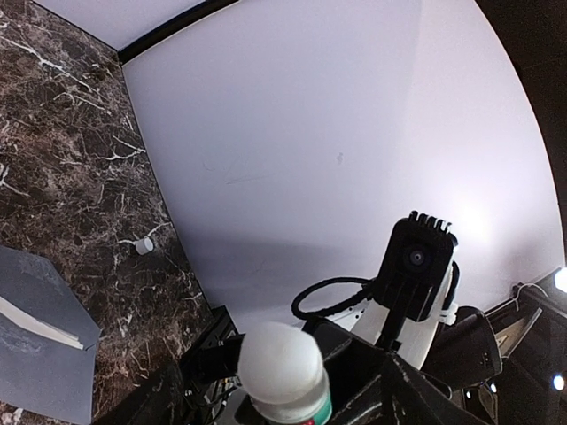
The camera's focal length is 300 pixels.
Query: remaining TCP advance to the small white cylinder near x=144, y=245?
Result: 35.4 cm
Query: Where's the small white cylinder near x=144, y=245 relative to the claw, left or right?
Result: left
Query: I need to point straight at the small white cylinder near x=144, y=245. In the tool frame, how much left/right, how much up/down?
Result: left: 22.6 cm, then down: 15.8 cm
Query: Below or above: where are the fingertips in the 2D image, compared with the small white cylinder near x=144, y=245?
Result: below
